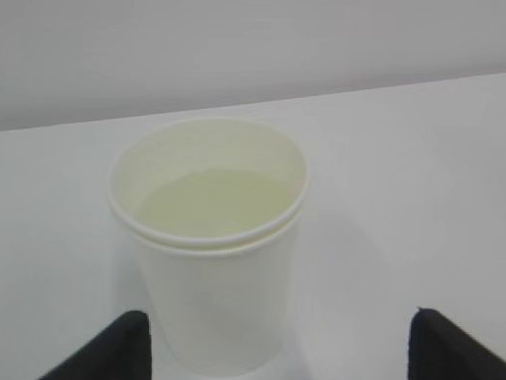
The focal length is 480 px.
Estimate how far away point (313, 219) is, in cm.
29.4
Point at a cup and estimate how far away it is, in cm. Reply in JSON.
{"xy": [217, 288], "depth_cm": 15.8}
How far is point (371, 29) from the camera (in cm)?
42.3
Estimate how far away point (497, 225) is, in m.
0.289
